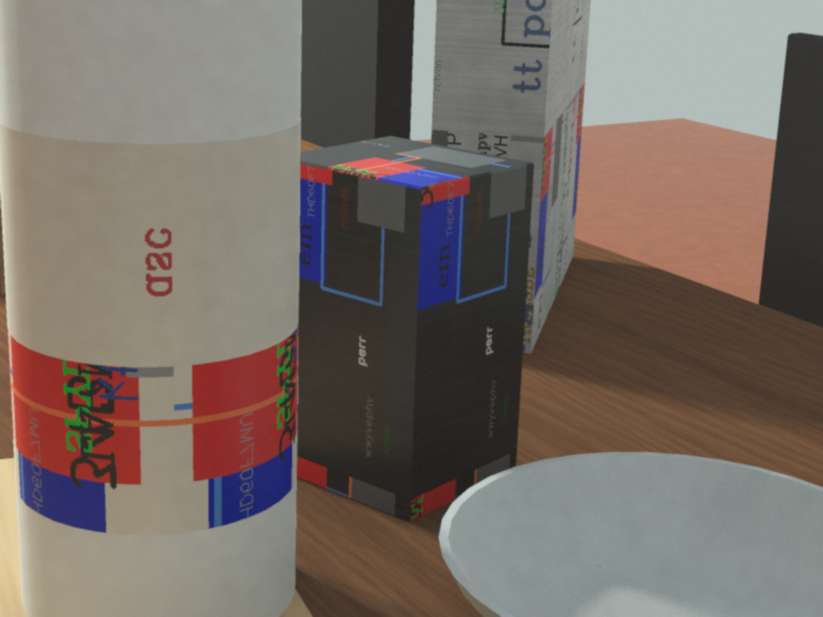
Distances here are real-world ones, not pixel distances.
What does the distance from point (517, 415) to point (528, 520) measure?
0.273 ft

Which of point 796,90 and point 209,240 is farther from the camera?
point 796,90

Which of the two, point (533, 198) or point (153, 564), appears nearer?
point (153, 564)

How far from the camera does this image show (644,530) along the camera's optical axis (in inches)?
19.79

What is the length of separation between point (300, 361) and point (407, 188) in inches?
3.56

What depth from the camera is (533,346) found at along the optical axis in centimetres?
72.5

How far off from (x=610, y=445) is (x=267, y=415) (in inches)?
8.66

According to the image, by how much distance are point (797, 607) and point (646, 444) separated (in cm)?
15.1

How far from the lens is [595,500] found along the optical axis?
0.506 meters

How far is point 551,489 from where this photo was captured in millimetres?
502

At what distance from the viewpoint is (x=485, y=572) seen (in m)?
0.458

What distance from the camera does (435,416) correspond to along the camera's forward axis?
1.727ft

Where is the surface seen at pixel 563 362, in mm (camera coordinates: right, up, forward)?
(75, -26, 708)

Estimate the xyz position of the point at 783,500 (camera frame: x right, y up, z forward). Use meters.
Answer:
(0.128, -0.066, 0.496)

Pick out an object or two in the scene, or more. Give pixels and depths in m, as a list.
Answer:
- box (410,320): 0.507 m

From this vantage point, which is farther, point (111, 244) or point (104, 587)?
point (104, 587)

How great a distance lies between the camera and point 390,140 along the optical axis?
573mm

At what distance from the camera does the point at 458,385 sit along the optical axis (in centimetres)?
53.3
